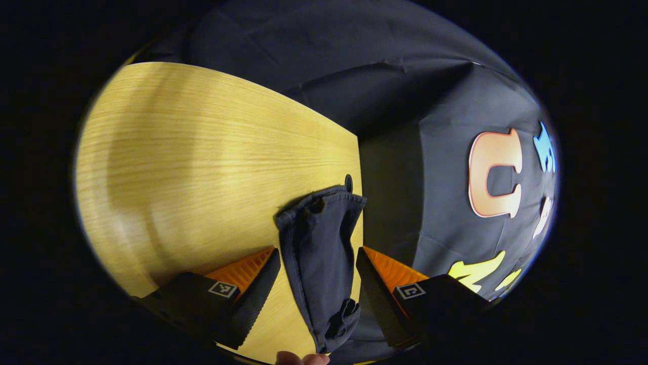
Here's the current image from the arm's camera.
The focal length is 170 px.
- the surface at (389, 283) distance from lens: 78 mm
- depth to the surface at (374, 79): 354 mm
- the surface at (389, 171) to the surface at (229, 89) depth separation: 334 mm
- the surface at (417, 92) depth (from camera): 326 mm
